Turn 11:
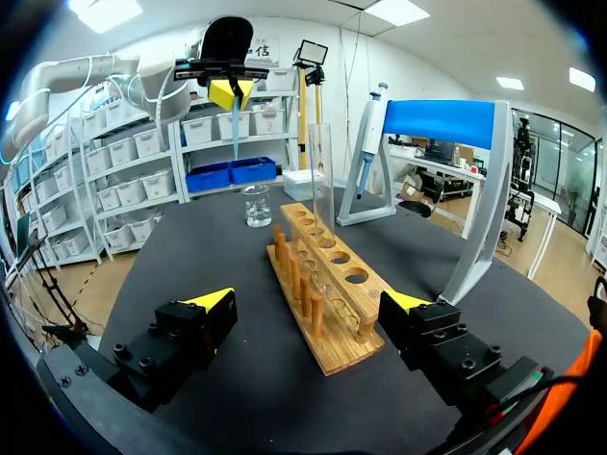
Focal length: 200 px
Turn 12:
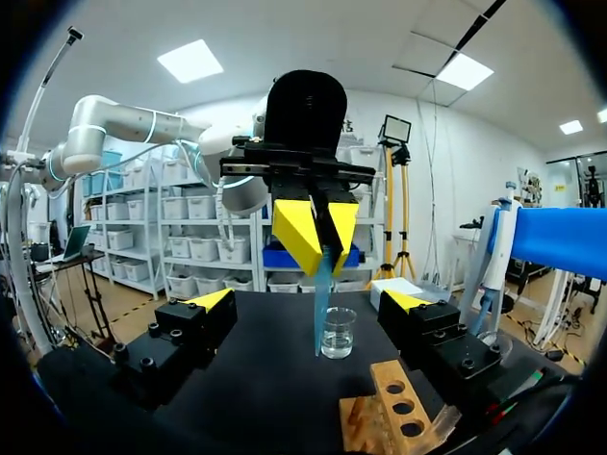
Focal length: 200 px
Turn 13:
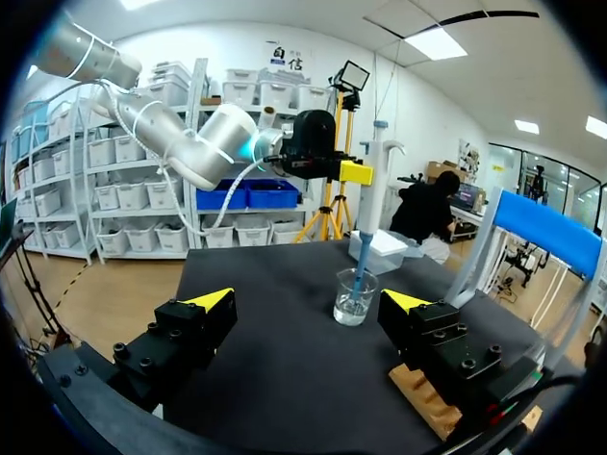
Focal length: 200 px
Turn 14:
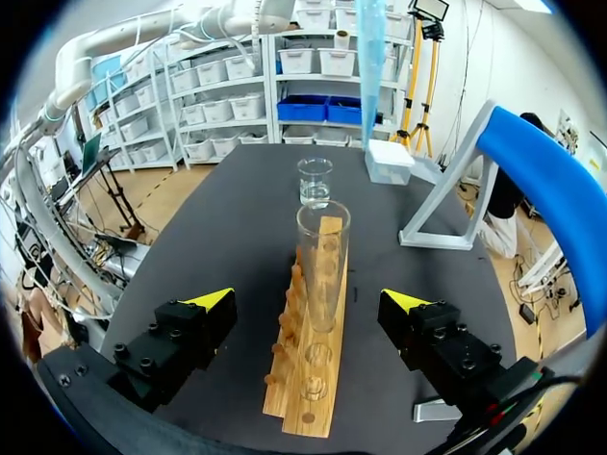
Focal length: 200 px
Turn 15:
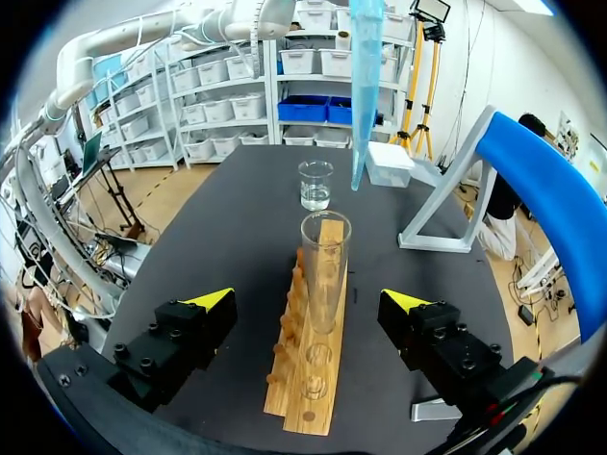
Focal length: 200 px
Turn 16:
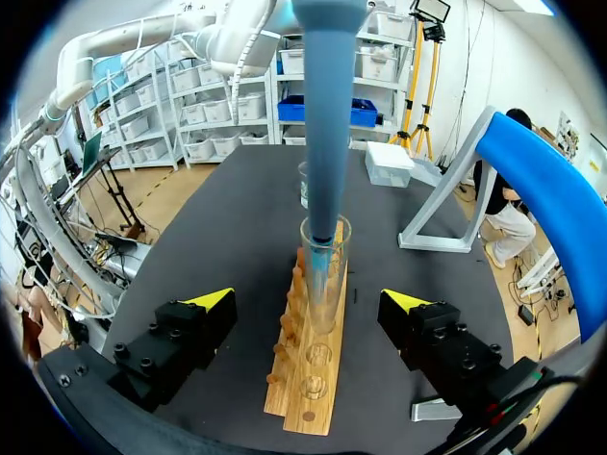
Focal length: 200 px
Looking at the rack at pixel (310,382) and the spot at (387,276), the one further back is the spot at (387,276).
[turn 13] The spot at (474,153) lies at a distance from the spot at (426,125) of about two hundred four centimetres.
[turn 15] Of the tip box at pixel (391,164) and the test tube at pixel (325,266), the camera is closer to the test tube.
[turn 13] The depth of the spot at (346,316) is thirty-one centimetres.
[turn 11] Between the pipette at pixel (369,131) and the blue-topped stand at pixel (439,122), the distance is thirteen centimetres.
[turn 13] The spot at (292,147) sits thirty-one centimetres from the camera.
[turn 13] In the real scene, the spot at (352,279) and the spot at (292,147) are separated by twenty-four centimetres, point to point.
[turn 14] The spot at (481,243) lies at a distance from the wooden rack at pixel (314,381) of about forty-two centimetres.
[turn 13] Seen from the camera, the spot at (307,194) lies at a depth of two hundred twenty-four centimetres.
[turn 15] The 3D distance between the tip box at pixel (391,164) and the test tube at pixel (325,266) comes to forty-two centimetres.
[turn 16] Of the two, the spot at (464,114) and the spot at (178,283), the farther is the spot at (464,114).
